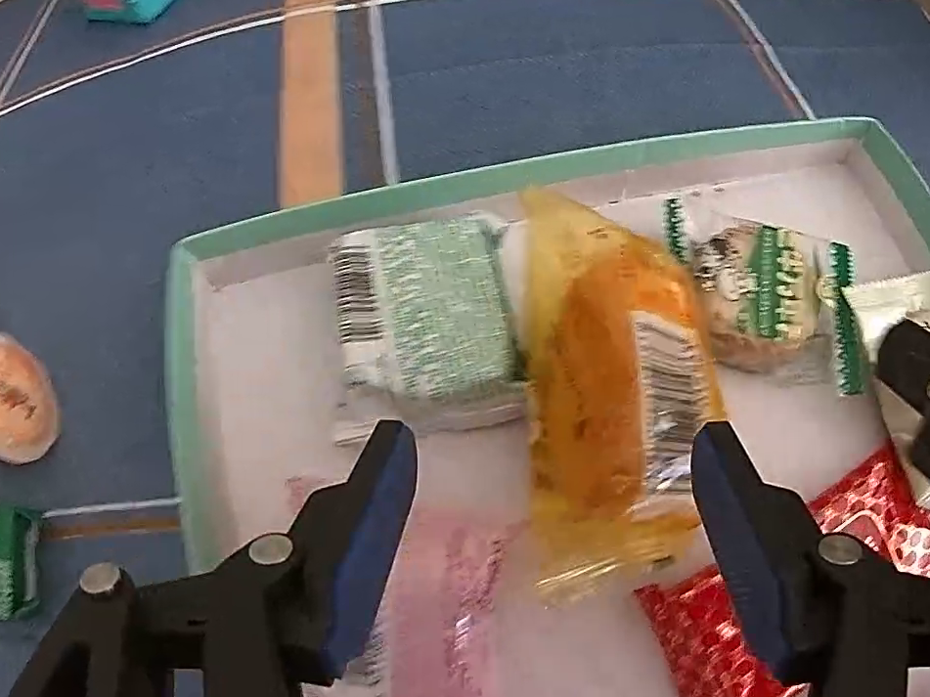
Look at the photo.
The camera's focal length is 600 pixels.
For the green-edged cake packet at (424, 326), the width is 0.051 m.
Along the camera's viewing axis, the green-edged cake packet at (424, 326) is 0.169 m out.
